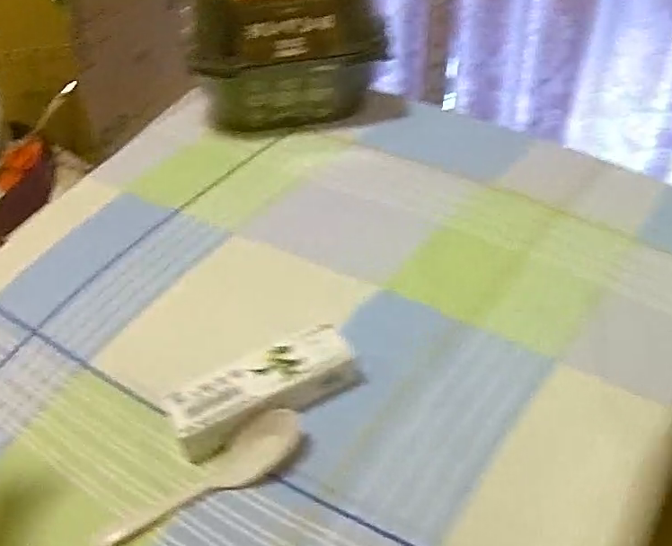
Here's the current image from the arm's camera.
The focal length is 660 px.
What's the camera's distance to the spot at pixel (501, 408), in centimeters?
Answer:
41 centimeters.
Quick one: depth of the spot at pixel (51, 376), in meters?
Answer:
0.46 meters.
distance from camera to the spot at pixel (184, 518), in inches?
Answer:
14 inches.
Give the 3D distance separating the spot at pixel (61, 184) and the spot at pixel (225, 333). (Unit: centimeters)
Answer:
87 centimeters.
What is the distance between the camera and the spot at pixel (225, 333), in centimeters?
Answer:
48 centimeters.
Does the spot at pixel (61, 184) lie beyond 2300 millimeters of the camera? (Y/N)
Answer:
N.
